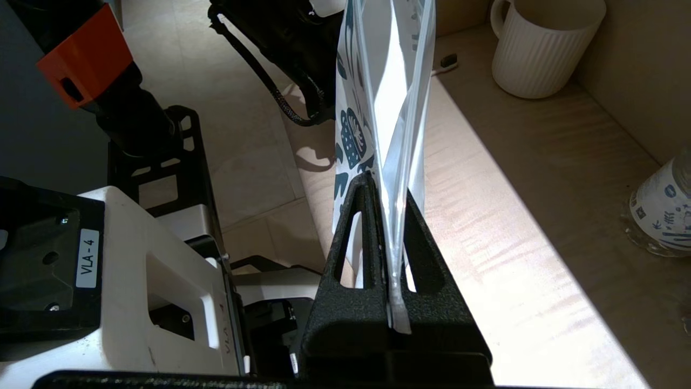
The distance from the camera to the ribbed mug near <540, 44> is 14 in.
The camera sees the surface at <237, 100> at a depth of 61 in.
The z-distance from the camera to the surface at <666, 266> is 12 in.
